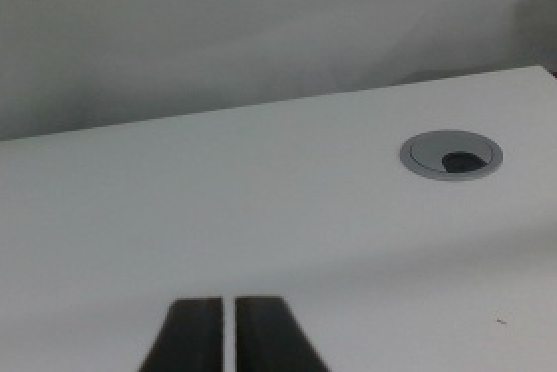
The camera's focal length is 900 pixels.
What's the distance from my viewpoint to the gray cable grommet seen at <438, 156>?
52.1 cm.
